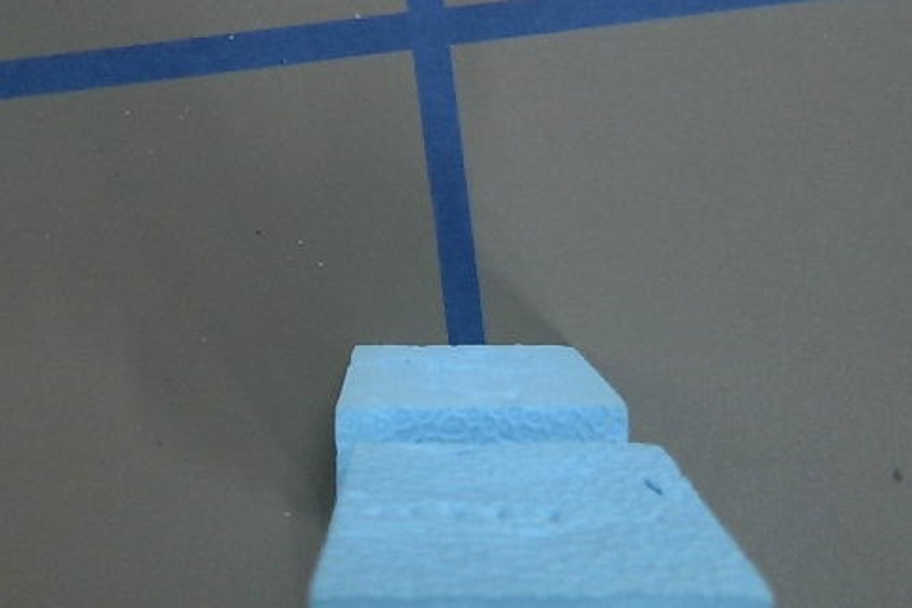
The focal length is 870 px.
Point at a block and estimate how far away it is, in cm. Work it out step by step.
Location: (537, 535)
Edges: (329, 536), (729, 536)
Span in pixels = 729 - 329 = 400 px
Actual span ≈ 5.4 cm
Depth = focal length * actual span / span in pixels = 870 * 5.4 / 400 = 11.7 cm
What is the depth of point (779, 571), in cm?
23.7
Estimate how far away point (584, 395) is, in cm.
18.2
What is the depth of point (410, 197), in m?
0.231
